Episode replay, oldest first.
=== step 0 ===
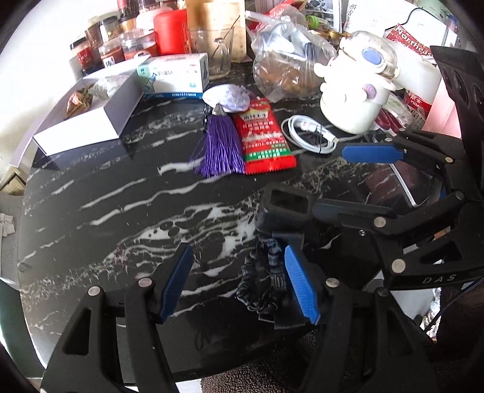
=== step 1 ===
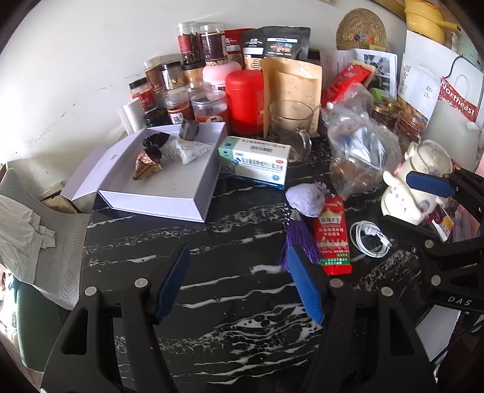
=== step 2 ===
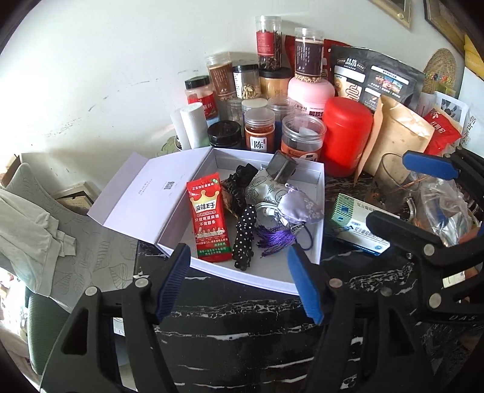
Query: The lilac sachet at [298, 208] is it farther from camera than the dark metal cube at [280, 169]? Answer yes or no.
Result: no
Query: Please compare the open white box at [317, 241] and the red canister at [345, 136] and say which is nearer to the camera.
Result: open white box
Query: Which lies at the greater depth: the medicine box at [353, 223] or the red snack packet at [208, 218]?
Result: red snack packet
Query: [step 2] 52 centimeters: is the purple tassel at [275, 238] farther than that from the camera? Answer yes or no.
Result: no
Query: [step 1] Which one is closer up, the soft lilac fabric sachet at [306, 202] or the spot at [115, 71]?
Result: soft lilac fabric sachet at [306, 202]
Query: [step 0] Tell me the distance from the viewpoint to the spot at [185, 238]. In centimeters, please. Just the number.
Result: 18.9
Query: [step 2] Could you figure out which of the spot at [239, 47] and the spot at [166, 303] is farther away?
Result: spot at [239, 47]
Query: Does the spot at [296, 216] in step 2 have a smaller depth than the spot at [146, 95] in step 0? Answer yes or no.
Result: yes
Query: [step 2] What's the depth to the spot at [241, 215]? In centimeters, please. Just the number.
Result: 32.7
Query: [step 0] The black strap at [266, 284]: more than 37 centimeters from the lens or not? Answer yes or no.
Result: no
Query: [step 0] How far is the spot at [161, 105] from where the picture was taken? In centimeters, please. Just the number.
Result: 30.4
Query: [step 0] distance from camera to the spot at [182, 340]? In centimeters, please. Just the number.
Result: 13.6
